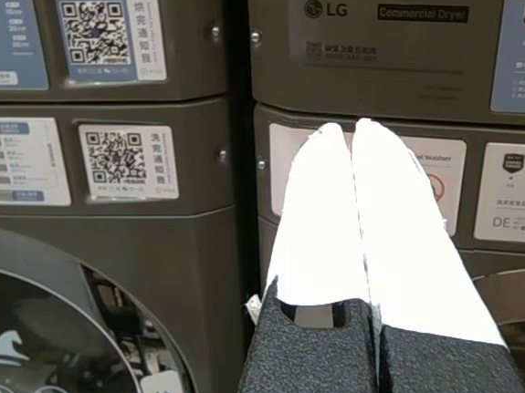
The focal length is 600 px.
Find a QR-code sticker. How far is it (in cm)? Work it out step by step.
Location: (130, 160)
Edge pixels: (85, 162), (174, 160)
Apparent span = √((174 − 85)² + (162 − 160)²) = 89 px
True span ≈ 9.7 cm
Depth = focal length × true span ÷ apparent span = 600 × 9.7 ÷ 89 = 65.4 cm
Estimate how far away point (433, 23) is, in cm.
51.2
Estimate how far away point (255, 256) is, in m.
0.737
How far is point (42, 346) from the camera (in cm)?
77.5
